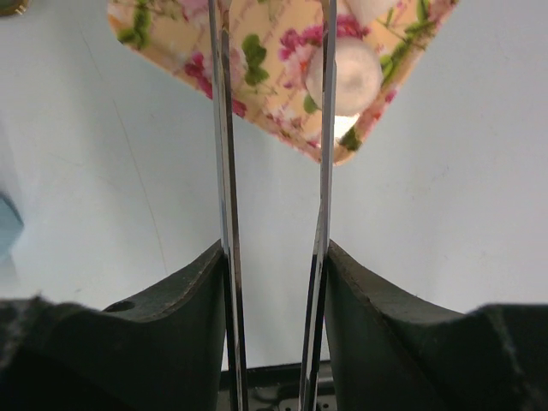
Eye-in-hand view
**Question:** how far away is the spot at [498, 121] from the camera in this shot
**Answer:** From the viewpoint of this photo, the spot at [498, 121] is 272 millimeters away.

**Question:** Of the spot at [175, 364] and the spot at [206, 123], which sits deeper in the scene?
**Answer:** Checking the spot at [175, 364] against the spot at [206, 123], the farther from the camera turns out to be the spot at [206, 123].

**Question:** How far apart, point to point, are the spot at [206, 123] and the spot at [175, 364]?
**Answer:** The actual distance between the spot at [206, 123] and the spot at [175, 364] is close to 235 millimeters.

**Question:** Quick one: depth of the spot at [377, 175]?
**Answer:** Relative to the camera, the spot at [377, 175] sits at a depth of 288 millimeters.

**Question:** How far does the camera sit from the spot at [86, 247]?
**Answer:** The scene depth at the spot at [86, 247] is 311 millimeters.

